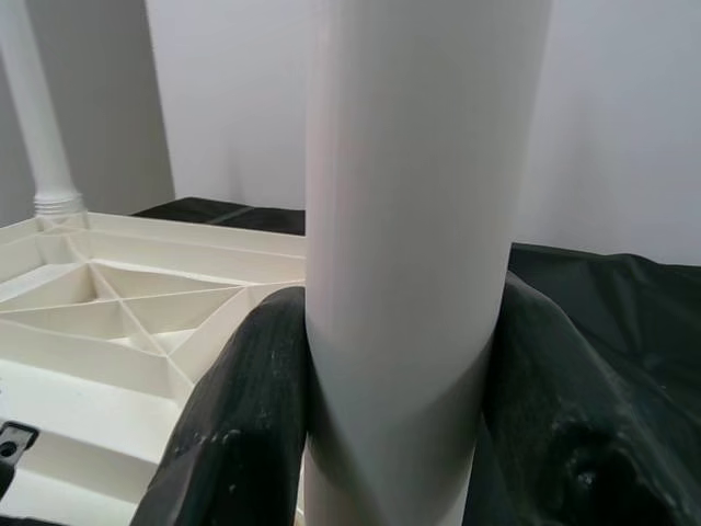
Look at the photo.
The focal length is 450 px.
### So how far away from us is point (x=363, y=183) in this picture?
A. 10.7 cm
B. 3.4 cm
C. 1.9 cm
D. 6.0 cm
D.

### So how far away from us is point (x=292, y=323) in this picture?
A. 7.3 cm
B. 5.0 cm
C. 10.5 cm
D. 3.4 cm
A.

### So how far away from us is point (x=422, y=49) in this picture?
A. 3.4 cm
B. 5.6 cm
B.

